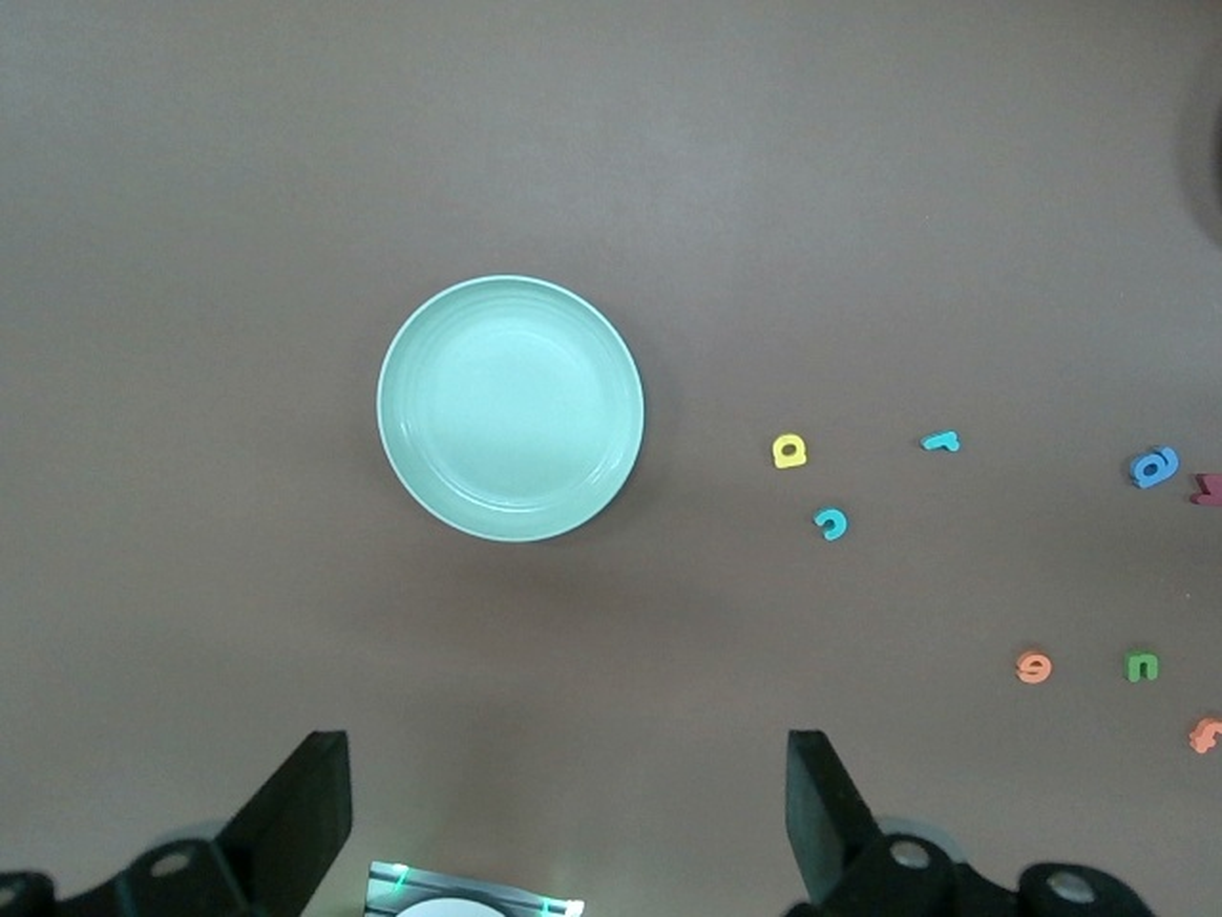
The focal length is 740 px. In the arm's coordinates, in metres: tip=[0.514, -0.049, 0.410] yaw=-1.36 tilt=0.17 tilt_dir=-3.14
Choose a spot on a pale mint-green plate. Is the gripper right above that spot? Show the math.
Pale mint-green plate: pixel (510, 402)
Going straight down, the gripper lands at: (621, 415)
Offset right in the image ≈ -0.085 m
Offset up in the image ≈ 0.010 m
Image right, in the arm's axes = (cos(yaw), sin(yaw)) = (cos(-1.36), sin(-1.36)) = (0.209, -0.978)
Image up, in the arm's axes = (-sin(yaw), cos(yaw)) = (0.978, 0.209)
Move = offset right * image right + offset up * image up = -0.085 * (0.209, -0.978) + 0.010 * (0.978, 0.209) = (-0.008, 0.085) m
New position = tip + move = (0.514, -0.049) + (-0.008, 0.085) = (0.506, 0.036) m
Distance to move = sqrt((-0.008)^2 + 0.085^2) = 0.085 m
Lined up (within 0.02 m)? 0.085 >= 0.02, so no
